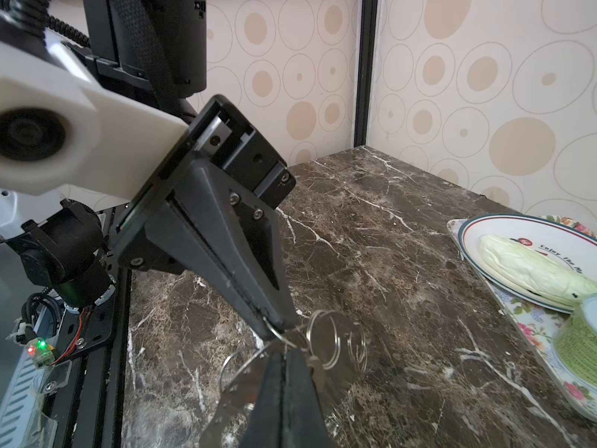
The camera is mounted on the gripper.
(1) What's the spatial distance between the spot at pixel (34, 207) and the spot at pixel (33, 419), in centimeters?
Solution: 22.4 centimeters
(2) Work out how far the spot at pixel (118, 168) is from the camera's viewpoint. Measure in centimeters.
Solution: 11.2 centimeters
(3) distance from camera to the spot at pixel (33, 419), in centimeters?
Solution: 26.4 centimeters
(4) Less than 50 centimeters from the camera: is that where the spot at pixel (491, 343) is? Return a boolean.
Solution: true
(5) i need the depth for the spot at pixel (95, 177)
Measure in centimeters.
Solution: 10.6 centimeters
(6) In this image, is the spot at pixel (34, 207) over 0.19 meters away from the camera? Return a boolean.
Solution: true
